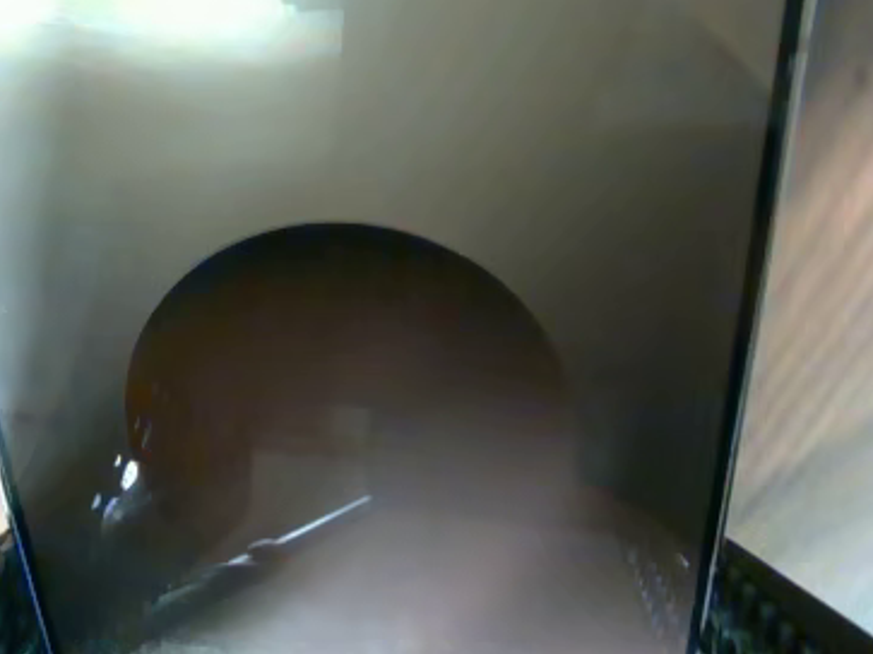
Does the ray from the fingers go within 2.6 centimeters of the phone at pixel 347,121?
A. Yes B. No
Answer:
B
